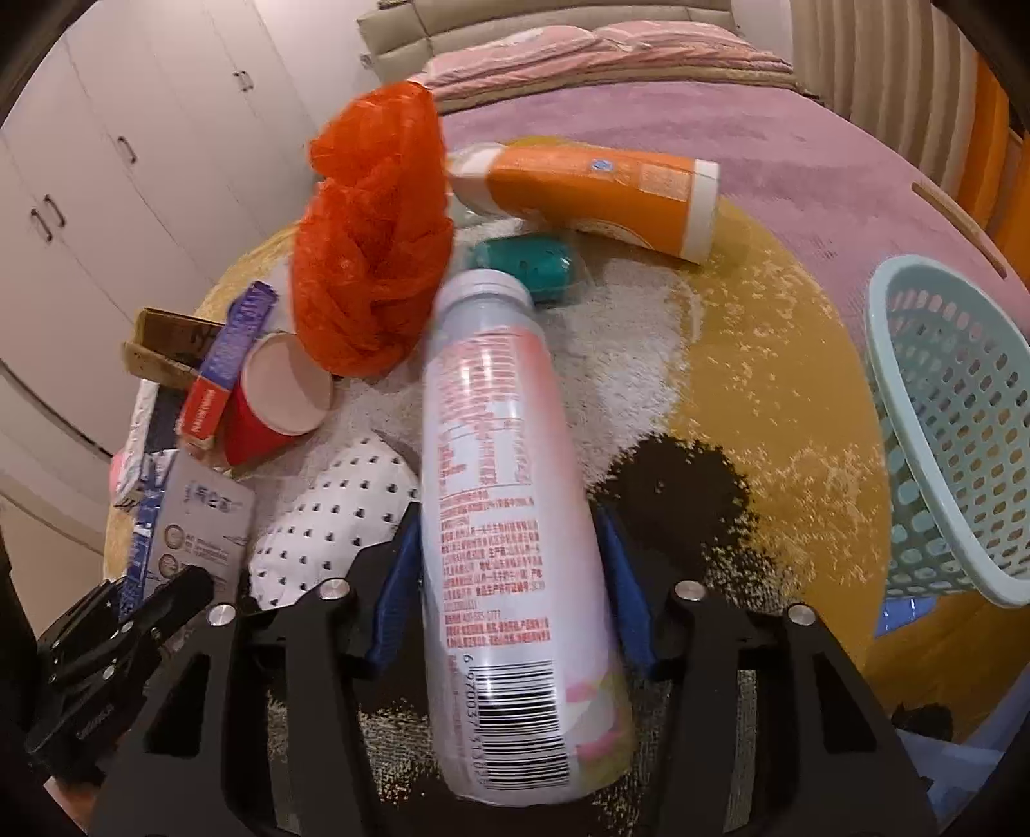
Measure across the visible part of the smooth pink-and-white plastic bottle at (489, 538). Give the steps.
Real size ≈ 4.6 cm
Opposite edges: (422, 546), (594, 528)
Size in pixels = √((594 − 422)² + (546 − 528)²) = 173 px
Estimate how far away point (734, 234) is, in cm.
18.0
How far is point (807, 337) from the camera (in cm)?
14.0
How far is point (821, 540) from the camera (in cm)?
10.3
